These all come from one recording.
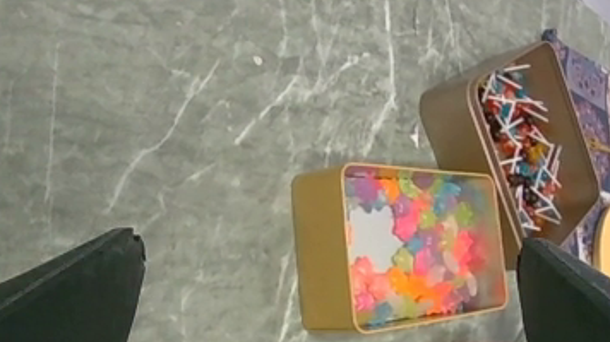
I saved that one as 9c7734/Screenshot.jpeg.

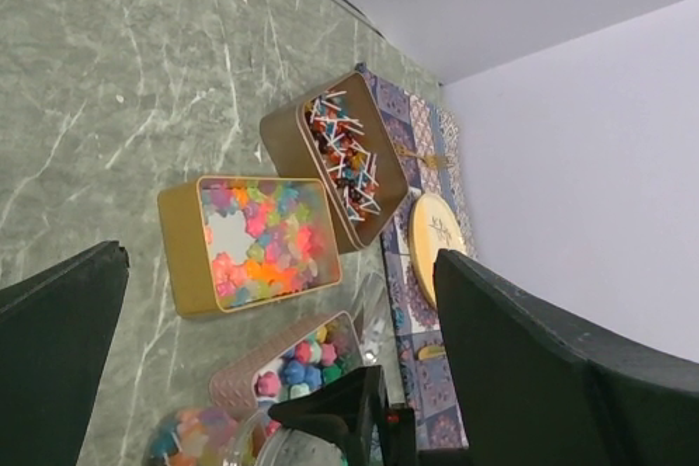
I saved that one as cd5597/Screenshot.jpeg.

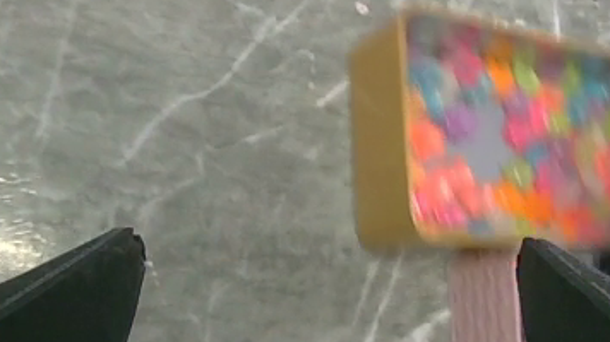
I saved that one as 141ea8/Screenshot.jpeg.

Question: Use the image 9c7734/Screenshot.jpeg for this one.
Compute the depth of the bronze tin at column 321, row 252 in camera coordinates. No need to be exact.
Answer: Depth: 45 cm.

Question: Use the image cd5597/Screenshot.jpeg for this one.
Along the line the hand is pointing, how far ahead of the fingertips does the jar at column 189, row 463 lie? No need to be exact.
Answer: It's 2 cm.

